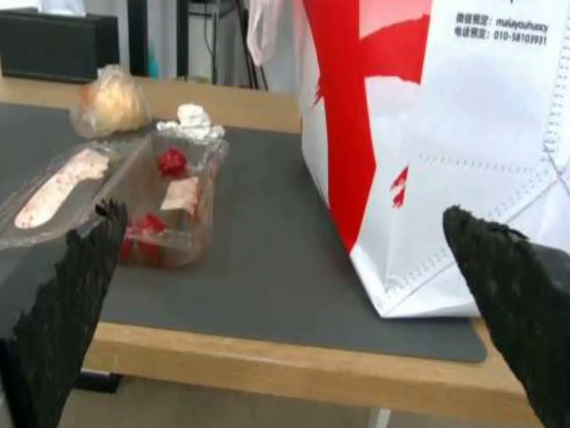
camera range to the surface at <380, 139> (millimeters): 273
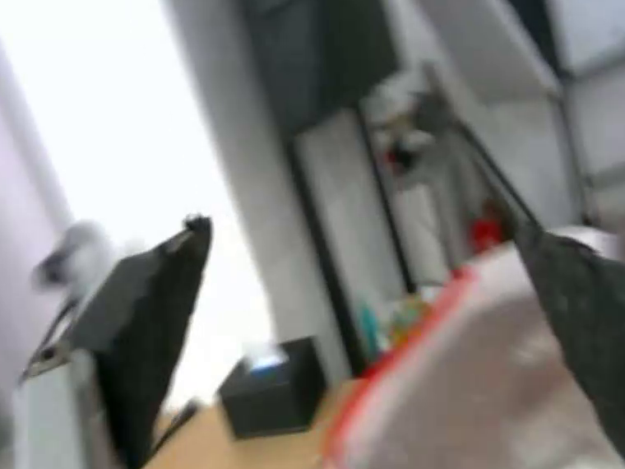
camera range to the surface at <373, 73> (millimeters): 1266
